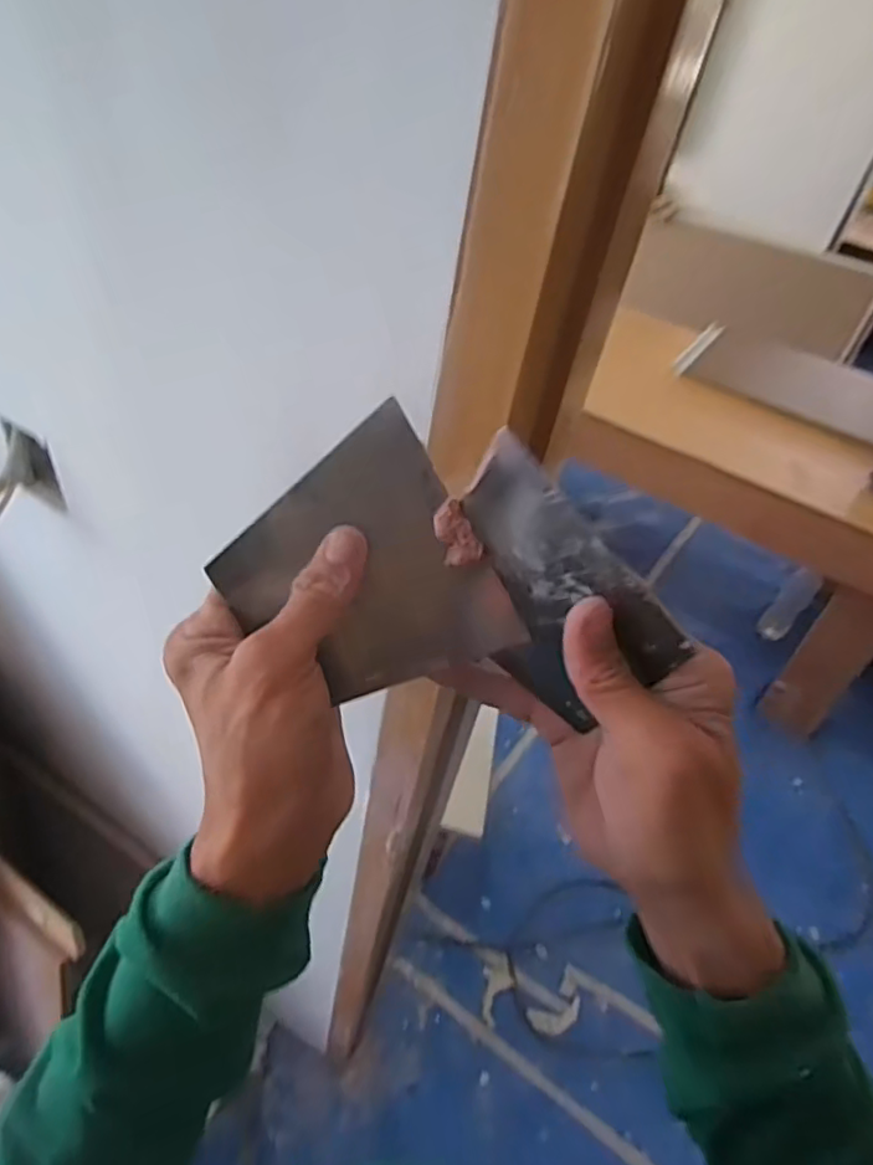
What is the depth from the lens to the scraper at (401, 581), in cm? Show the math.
Opposite edges: (382, 403), (519, 644)
Real span parallel to the image plane ~ 11.2 cm
Span in the image = sqrt((519 - 382)**2 + (644 - 403)**2) = 277 px
Focal length ~ 720 px
Distance = focal length * real span / span in the image = 720 * 11.2 / 277 = 29.1 cm
